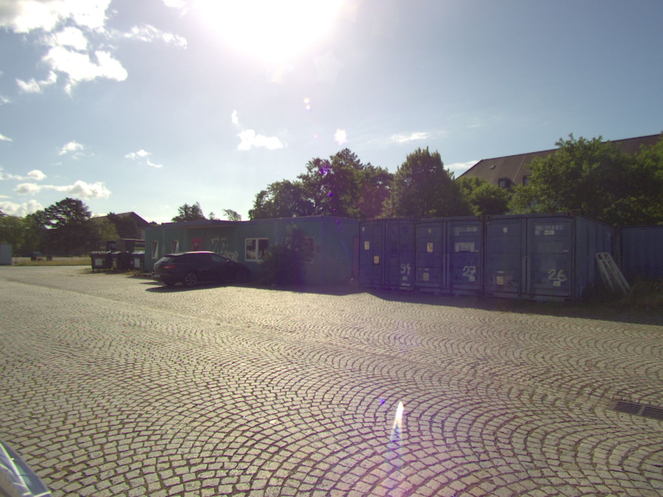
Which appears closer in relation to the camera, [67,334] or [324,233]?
[67,334]

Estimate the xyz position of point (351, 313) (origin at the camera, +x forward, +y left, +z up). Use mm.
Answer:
(10608, -519, -1596)

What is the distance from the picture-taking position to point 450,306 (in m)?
11.9

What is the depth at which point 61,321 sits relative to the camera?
8866mm

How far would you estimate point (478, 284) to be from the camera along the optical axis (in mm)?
13190

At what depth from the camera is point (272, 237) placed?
66.5ft

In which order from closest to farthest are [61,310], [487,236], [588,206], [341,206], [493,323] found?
[493,323], [61,310], [487,236], [588,206], [341,206]

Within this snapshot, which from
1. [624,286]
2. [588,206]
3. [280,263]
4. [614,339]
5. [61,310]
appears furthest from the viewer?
[588,206]

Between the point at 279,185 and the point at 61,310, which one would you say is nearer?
the point at 61,310

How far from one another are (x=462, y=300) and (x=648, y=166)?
20.3 meters

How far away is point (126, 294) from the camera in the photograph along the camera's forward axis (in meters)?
15.4

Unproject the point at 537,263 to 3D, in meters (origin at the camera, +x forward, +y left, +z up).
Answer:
(12.06, -5.99, -0.41)

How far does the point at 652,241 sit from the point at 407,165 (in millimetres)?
30275

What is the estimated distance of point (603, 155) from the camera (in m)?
27.8

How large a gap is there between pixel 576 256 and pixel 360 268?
34.0 feet

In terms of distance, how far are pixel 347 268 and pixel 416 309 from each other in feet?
27.3

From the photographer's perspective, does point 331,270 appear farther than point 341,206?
No

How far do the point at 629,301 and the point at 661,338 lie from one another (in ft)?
15.8

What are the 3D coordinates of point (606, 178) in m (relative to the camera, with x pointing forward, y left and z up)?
(26.42, -17.58, 4.36)

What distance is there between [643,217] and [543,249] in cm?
1935

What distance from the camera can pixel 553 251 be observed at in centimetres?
1178

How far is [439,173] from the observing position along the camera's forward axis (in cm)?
4272

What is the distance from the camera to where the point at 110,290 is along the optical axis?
672 inches
